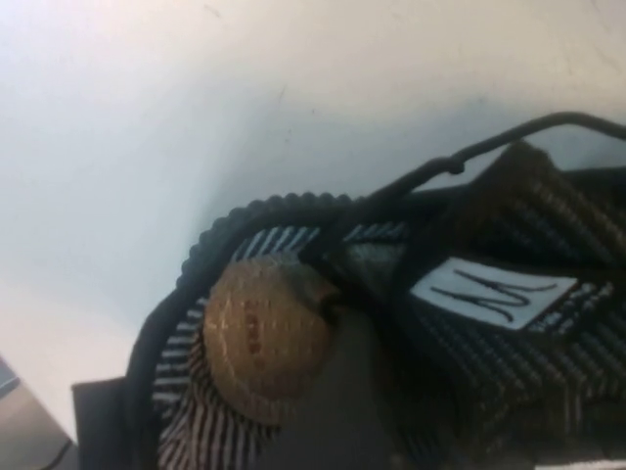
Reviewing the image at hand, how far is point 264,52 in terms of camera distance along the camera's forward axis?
0.715ft

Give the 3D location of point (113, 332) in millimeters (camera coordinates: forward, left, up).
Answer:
(237, 76, -36)

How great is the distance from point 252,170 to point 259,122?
18 millimetres

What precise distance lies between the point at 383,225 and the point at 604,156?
3.83 inches

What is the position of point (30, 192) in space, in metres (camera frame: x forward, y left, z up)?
(0.240, 0.111, 0.020)

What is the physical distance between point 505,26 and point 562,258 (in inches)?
4.31

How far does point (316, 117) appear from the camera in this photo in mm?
215

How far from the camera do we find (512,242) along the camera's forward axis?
0.419 feet

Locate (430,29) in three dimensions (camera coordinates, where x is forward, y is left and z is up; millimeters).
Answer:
(207, -44, 74)

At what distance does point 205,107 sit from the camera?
8.78 inches

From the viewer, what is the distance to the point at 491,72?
0.668 feet

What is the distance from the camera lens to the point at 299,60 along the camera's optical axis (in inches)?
8.49

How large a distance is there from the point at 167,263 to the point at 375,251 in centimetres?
10.7

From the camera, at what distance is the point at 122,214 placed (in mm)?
232

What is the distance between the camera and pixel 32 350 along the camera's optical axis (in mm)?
245

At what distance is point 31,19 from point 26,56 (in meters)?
0.015

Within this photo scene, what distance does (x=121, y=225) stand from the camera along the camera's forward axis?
233 mm

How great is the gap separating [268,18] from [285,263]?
10.4 cm
